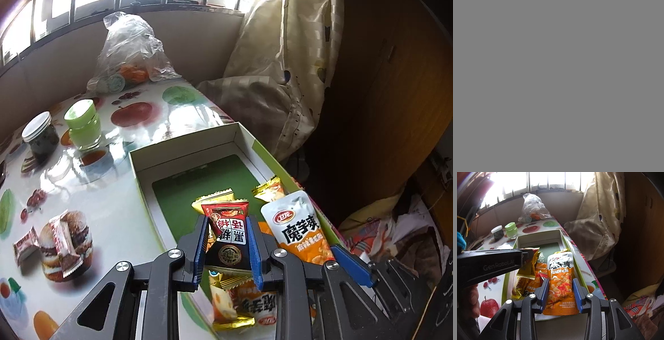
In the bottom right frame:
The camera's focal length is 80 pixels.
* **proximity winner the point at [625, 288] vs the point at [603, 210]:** point at [603, 210]
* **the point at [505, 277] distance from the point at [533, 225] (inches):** 14.2
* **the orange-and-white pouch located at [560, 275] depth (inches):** 4.9
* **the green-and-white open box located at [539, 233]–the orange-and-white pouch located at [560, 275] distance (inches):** 7.1
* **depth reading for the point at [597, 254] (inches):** 18.9
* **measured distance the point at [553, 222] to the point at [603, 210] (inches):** 13.2
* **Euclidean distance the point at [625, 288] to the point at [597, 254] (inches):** 20.6
